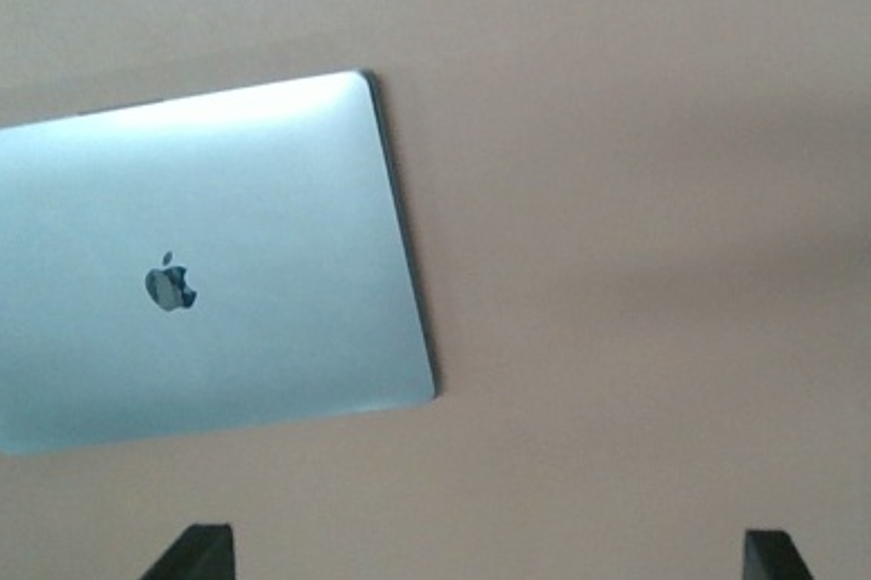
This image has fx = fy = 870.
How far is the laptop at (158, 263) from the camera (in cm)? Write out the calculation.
Real span ≈ 21.0 cm
Opposite edges: (132, 108), (186, 431)
Apparent span = sqrt((186 - 132)^2 + (431 - 108)^2) = 327 px
Depth = focal length * real span / apparent span = 870 * 21.0 / 327 = 55.9 cm
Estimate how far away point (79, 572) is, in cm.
60.7
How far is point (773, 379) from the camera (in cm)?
54.9
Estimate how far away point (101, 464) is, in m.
0.58
